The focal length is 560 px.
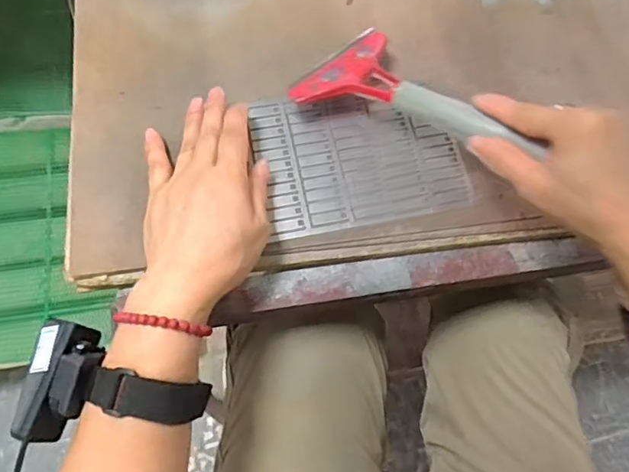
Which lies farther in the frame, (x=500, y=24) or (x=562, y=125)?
(x=500, y=24)

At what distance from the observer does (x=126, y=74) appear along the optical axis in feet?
1.47

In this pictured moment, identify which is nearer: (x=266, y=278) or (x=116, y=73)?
(x=266, y=278)

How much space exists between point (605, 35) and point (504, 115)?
219 mm

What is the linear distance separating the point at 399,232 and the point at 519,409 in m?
0.18

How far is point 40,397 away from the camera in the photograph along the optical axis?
1.105 ft

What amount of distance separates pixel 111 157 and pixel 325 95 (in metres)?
0.17

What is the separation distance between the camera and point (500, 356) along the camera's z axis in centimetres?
45.4

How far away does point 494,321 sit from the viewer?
1.518ft

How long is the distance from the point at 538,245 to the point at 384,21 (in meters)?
0.24

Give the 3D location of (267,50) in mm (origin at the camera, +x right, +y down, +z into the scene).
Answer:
(-39, -157, 471)

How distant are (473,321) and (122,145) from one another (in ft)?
1.05

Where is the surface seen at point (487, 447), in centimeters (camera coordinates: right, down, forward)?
(14.1, 17.2, 45.0)

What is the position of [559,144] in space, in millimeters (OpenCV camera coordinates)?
(149, -56, 328)

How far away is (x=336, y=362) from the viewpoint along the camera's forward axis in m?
0.45

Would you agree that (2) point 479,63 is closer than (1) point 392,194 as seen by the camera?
No

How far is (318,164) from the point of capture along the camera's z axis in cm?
42.7

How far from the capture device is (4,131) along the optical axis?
3.862ft

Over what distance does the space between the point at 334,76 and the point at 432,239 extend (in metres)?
0.15

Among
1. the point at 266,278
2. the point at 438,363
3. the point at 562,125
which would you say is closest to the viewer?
the point at 562,125

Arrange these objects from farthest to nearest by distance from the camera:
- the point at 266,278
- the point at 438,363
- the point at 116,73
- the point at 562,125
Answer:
the point at 438,363 > the point at 116,73 > the point at 266,278 > the point at 562,125

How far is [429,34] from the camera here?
0.49 meters

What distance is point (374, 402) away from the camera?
18.66 inches
